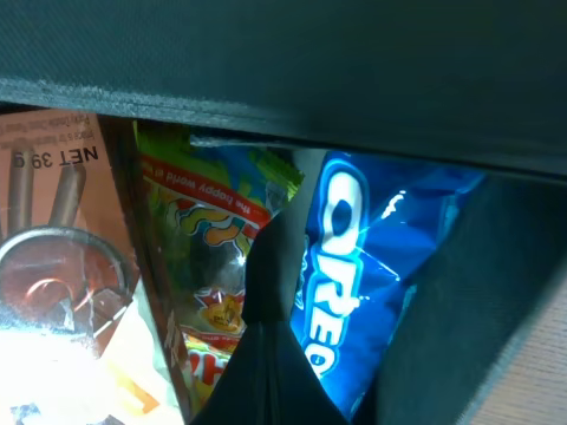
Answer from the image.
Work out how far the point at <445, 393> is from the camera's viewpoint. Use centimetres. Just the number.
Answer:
11.8
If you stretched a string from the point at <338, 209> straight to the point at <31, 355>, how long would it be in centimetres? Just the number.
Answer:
10.3
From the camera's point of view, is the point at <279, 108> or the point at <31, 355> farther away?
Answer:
point at <31, 355>
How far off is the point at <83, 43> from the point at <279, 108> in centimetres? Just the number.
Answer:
4.0
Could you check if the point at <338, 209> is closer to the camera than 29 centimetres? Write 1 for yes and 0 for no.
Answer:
1
